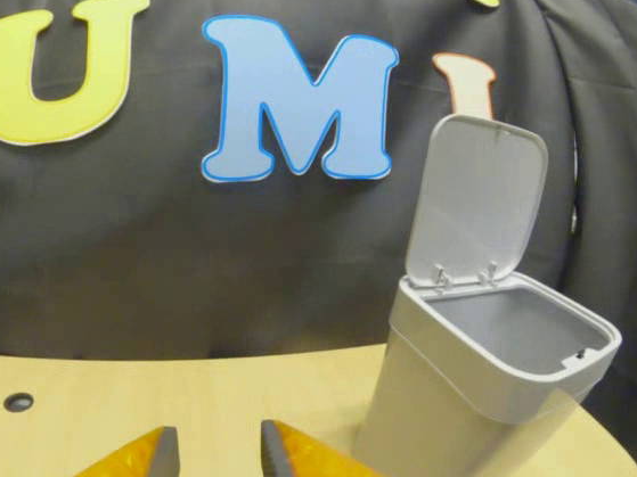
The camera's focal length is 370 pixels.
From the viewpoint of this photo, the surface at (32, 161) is 0.436 m away.
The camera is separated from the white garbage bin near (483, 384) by 0.247 m.
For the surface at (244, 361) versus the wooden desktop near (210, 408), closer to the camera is the wooden desktop near (210, 408).
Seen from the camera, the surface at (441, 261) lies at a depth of 0.407 m.
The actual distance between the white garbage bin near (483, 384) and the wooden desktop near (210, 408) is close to 0.455 m.
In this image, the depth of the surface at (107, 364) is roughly 0.575 m.
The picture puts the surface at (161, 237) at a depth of 0.555 m.
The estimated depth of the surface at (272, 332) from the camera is 0.686 m.
